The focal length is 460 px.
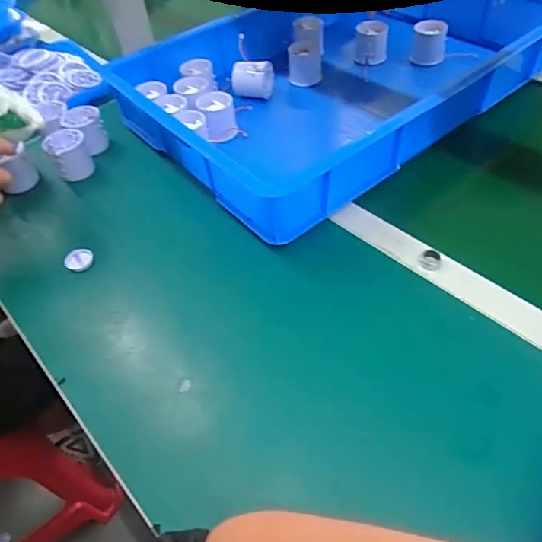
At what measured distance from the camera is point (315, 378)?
0.460 metres

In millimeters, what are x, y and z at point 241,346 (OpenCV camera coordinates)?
(-31, 81, 487)

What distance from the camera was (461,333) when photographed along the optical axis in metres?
0.437

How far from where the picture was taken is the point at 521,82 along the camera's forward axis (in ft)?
2.214

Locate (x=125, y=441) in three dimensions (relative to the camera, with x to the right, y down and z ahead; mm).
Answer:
(-129, 152, 406)

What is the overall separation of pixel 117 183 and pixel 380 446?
49.1 centimetres

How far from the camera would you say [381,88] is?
2.382 ft

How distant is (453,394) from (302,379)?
142 mm

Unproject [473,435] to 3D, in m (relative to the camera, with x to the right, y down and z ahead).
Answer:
(0.172, 0.140, 0.388)

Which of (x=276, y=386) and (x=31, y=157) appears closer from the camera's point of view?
(x=276, y=386)

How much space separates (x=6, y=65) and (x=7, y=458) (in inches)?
27.81

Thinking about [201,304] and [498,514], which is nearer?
[498,514]

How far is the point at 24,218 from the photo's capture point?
0.582m

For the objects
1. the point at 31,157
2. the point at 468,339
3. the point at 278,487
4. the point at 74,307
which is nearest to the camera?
the point at 278,487

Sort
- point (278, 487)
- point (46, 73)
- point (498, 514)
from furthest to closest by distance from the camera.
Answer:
point (46, 73) → point (278, 487) → point (498, 514)

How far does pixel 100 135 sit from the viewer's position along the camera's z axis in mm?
663

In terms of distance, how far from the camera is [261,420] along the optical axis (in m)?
0.443

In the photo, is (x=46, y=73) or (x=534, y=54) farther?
(x=46, y=73)

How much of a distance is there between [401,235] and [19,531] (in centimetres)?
116.6

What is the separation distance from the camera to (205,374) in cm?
46.8

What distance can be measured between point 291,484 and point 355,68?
65.2cm

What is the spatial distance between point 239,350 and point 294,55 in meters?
0.507

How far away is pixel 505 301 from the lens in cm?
46.2
